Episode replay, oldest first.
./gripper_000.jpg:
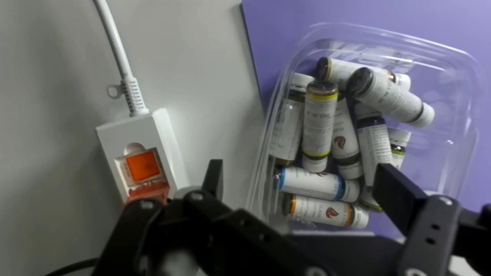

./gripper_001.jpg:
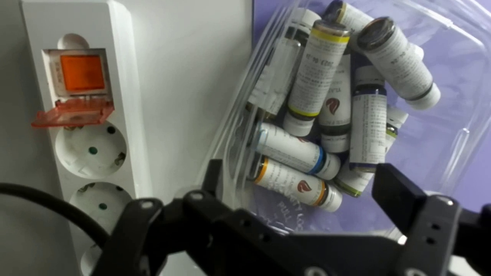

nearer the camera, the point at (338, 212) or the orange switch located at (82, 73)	the orange switch located at (82, 73)
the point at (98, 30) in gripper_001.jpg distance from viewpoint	15.5 cm
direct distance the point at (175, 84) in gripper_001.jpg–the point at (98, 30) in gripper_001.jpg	6.3 cm
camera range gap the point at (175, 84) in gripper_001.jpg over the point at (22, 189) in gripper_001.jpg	5.1 cm
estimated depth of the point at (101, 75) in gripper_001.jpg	16.6 cm
